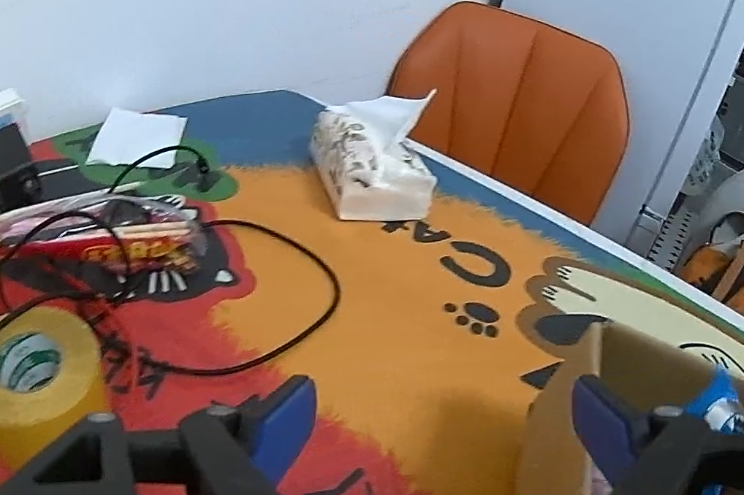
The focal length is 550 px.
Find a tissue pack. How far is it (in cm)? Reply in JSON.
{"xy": [372, 171], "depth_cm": 46.6}
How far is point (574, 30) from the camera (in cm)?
108.1
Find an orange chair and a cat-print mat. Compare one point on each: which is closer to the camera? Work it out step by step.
Orange chair: at (518, 98), depth ≈ 106.8 cm
Cat-print mat: at (394, 280), depth ≈ 43.4 cm
Depths: 43.4 < 106.8
Answer: cat-print mat
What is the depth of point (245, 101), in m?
0.662
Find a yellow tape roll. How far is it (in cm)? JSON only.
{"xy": [36, 382], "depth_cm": 20.3}
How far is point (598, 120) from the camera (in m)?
1.021
